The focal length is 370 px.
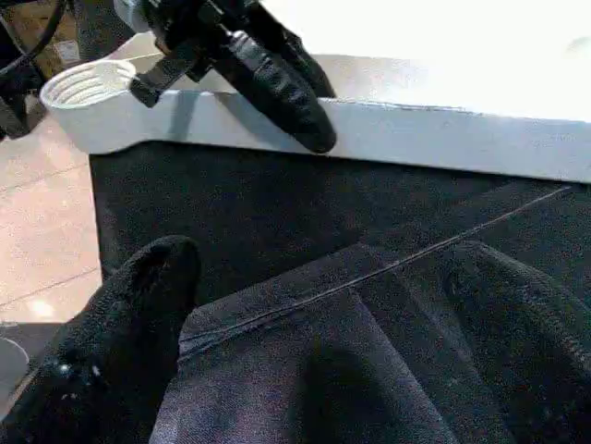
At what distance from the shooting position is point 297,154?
0.218 meters

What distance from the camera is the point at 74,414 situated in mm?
52

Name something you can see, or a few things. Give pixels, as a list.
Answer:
- tiled floor [36,231]

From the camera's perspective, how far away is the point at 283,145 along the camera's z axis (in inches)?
8.54

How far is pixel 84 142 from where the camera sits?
22.4cm

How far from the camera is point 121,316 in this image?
2.48 inches

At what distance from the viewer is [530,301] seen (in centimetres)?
6.9

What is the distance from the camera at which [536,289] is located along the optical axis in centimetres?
6.9

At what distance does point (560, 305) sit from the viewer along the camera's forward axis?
0.218 feet
